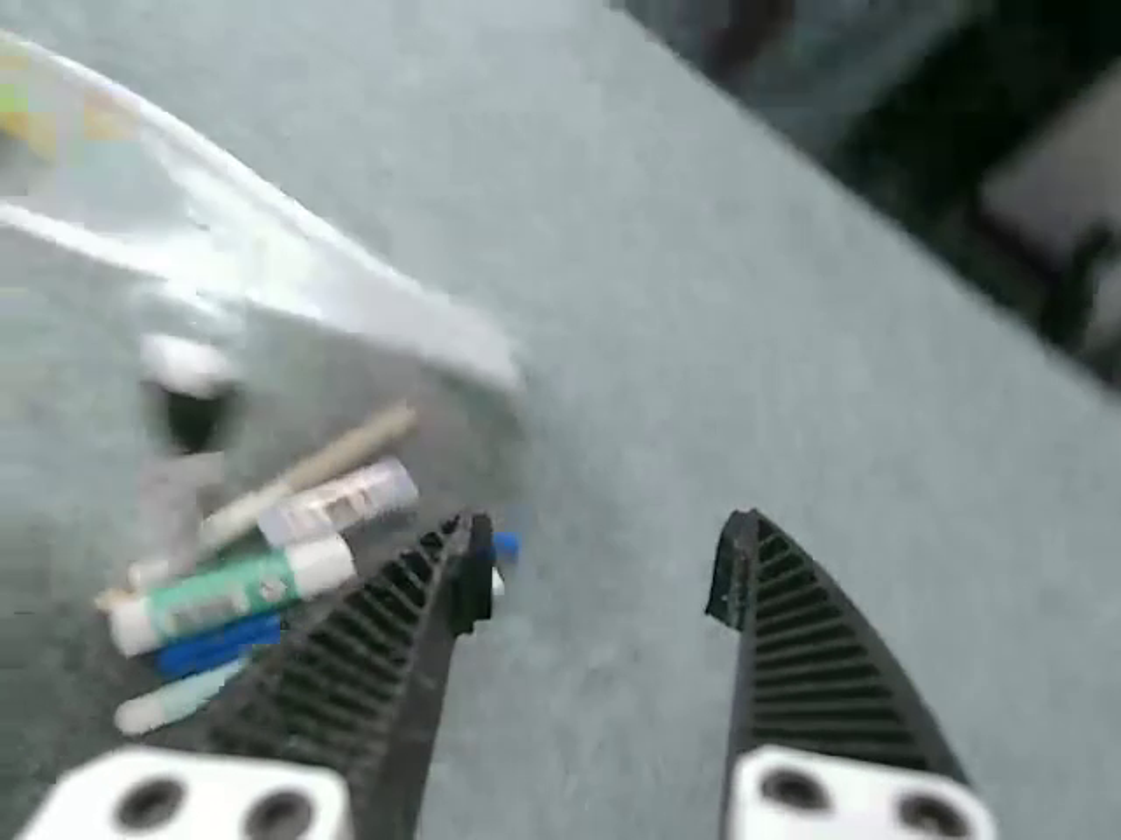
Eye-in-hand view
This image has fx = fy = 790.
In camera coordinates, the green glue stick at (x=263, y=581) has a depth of 291 mm.
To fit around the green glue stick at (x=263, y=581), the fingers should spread 20 mm.
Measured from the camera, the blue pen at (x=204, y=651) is 279 mm away.
